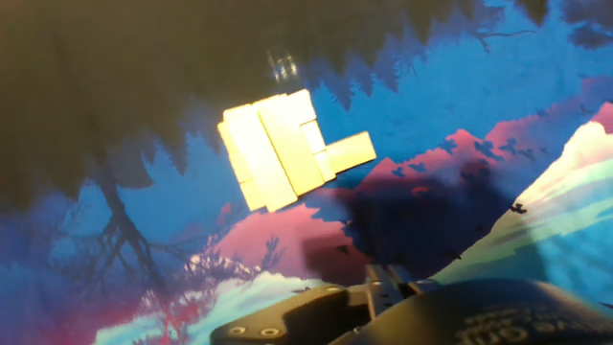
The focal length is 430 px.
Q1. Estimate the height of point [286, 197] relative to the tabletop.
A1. 8.6 centimeters

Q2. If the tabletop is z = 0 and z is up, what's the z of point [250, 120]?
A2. 8.4 centimeters

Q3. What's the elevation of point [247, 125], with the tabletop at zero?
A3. 8.4 centimeters

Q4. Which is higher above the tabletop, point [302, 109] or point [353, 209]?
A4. point [302, 109]

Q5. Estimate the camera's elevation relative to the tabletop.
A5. 41.8 centimeters

